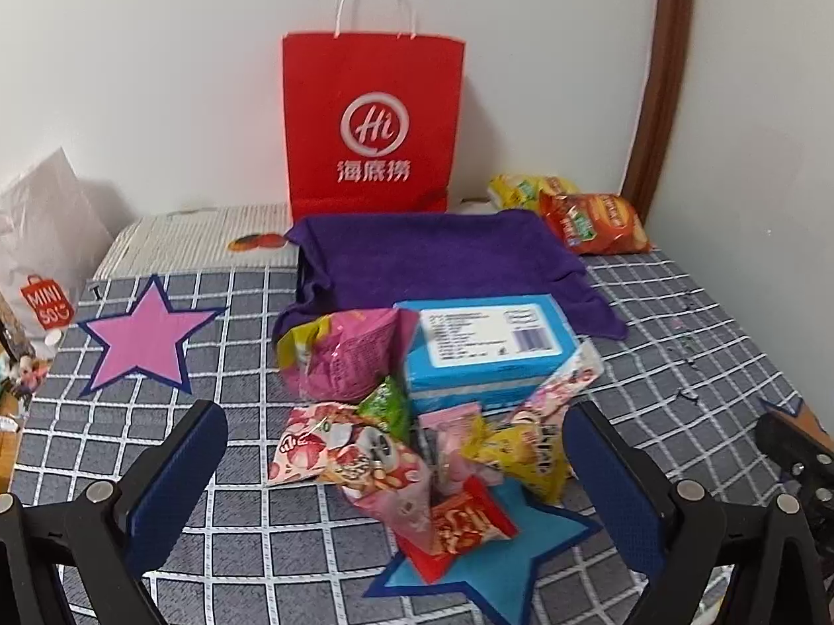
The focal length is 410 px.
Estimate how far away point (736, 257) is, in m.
0.54
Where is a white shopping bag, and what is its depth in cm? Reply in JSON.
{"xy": [51, 263], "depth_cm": 43.2}
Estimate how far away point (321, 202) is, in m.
0.54
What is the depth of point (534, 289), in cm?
48.2
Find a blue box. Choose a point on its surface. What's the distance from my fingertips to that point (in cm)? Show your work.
Where the fingertips would meet: pixel (394, 393), depth ≈ 13.1 cm
Blue box: pixel (489, 353), depth ≈ 31.9 cm
Forward = object depth − fingertip depth = 31.9 − 13.1 = 18.8 cm
Right of the fingertips ≈ 7.6 cm
Down from the fingertips ≈ 1.8 cm
Total distance = √(forward² + right² + down²) = √(18.8² + 7.6² + 1.8²) = 20.4 cm
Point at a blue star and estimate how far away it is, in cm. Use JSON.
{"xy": [496, 573], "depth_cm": 21.9}
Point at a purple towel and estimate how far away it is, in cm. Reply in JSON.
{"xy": [356, 260], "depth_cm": 50.2}
